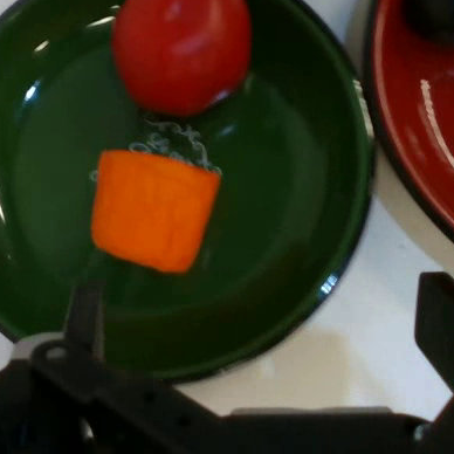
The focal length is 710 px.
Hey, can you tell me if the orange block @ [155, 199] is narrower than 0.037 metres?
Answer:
no
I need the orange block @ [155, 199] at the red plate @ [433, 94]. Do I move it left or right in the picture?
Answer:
right
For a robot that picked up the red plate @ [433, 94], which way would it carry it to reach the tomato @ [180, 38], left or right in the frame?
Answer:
left
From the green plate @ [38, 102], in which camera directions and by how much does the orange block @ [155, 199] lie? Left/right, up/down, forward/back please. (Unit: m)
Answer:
right: 0.064 / down: 0.053 / back: 0.085
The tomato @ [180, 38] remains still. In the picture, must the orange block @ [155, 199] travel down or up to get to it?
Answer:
up
